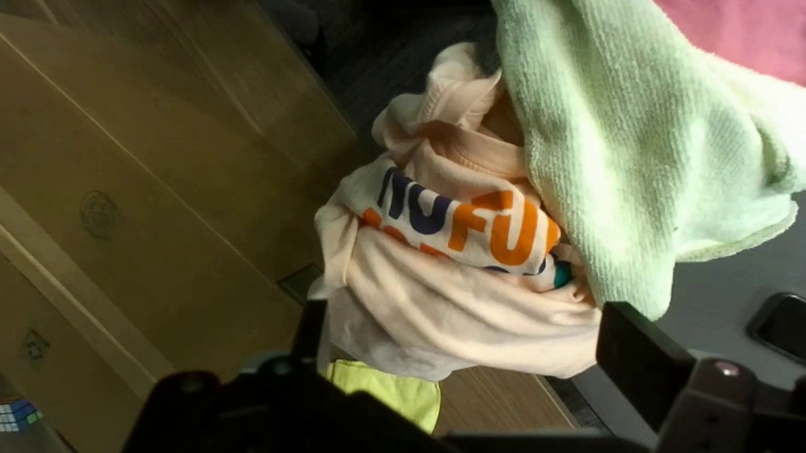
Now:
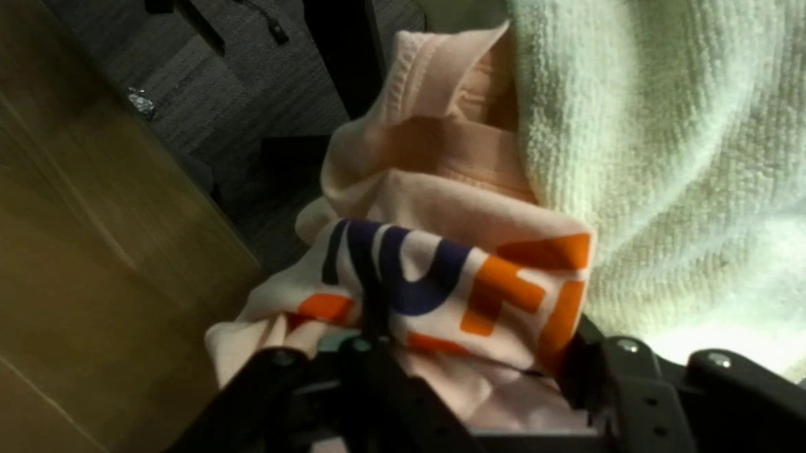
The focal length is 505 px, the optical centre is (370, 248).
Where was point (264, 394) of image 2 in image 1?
on the gripper
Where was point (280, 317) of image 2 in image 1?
[354, 217]
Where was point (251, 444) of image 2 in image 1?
on the gripper
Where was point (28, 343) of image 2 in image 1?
[207, 202]
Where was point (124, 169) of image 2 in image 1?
[247, 48]
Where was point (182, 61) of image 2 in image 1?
out of view
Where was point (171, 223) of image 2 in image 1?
[286, 96]
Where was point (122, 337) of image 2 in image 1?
[259, 194]
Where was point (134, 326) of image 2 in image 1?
[266, 185]
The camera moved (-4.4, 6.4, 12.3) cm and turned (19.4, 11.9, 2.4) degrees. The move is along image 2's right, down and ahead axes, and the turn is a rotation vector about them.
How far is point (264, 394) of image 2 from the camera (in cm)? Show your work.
Same point in image 1: it moves with the camera, so can't triangulate
Estimated depth: about 10.4 cm
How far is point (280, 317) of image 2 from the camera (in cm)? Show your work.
Same point in image 1: (354, 217)
Lens distortion: small
Corrected for the turn = (354, 217) rotated by (-19.4, -11.9, -2.4) degrees = (245, 397)
Disparity in y = 397 - 317 = 80 px
Pixels from centre = 397 - 248 = 149 px
Depth = (focal length * move down - pixels from centre * move ahead) / disparity = (505 * 6.4 - 149 * 12.3) / 80 = (3232 - 1832.7) / 80 = 1399.3 / 80 = 17.5 cm
